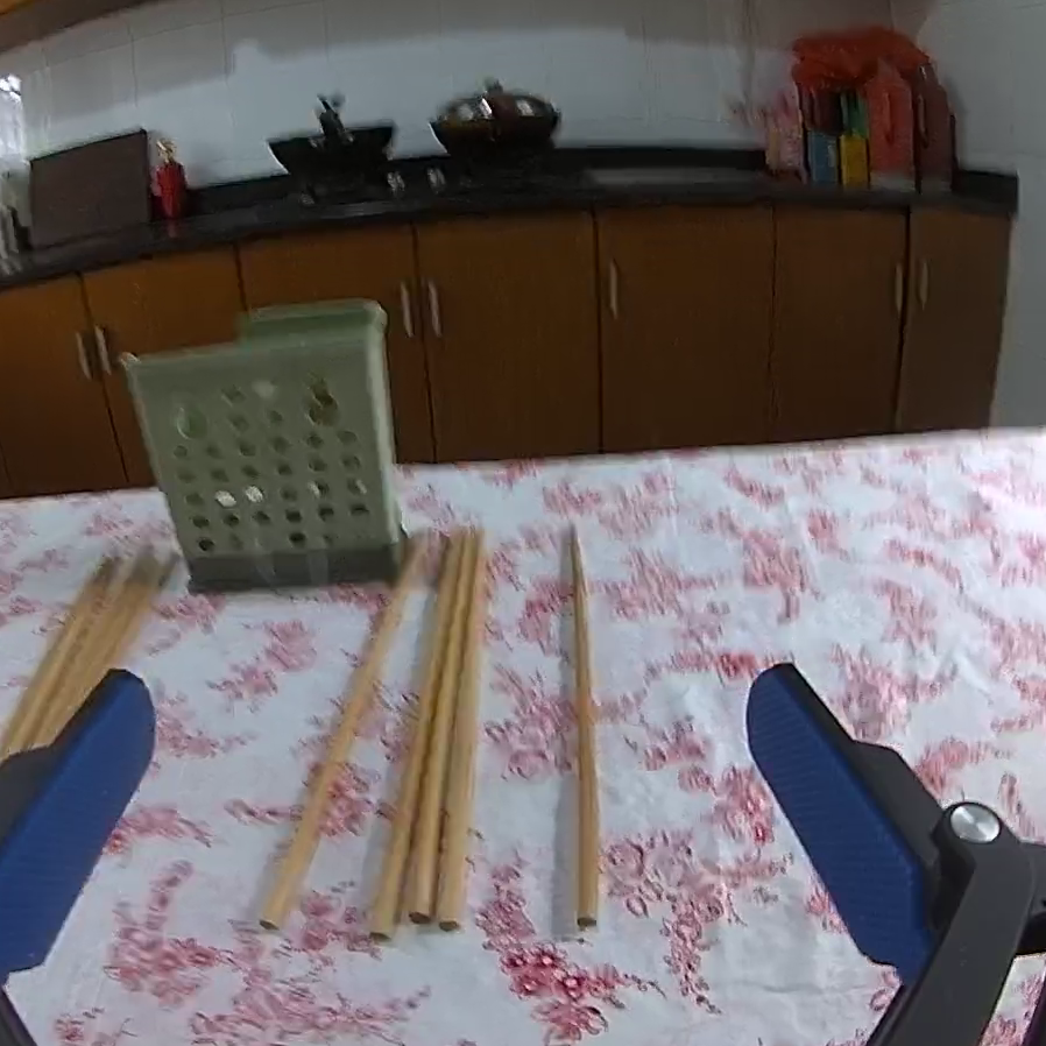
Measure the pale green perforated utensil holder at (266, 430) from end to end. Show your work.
True size ≈ 15.2 cm
Endpoints: (251, 314), (272, 586)
Size in the image = √((272 − 251)² + (586 − 314)²) = 273 px
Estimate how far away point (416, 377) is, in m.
1.521
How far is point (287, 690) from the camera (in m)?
0.313
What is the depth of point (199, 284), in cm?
141.5
